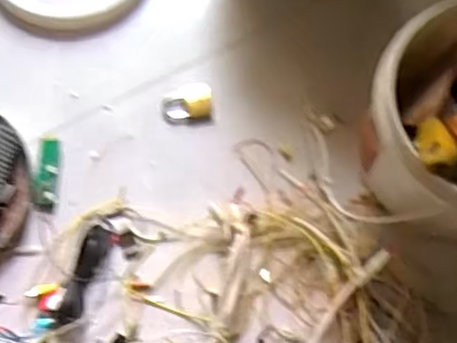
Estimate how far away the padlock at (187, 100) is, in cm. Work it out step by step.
Endpoints: (161, 103), (212, 103)
True size ≈ 6.2 cm
Size in pixels = 212 - 161 = 51 px
Focal length ≈ 670 px
Depth = focal length × true size / size in pixels = 670 × 6.2 / 51 = 81.5 cm
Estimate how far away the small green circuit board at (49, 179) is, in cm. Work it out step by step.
Endpoints: (50, 137), (43, 211)
True size ≈ 8.9 cm
Size in pixels = √((50 - 43)² + (211 - 137)²) = 74 px
Depth = focal length × true size / size in pixels = 670 × 8.9 / 74 = 80.6 cm
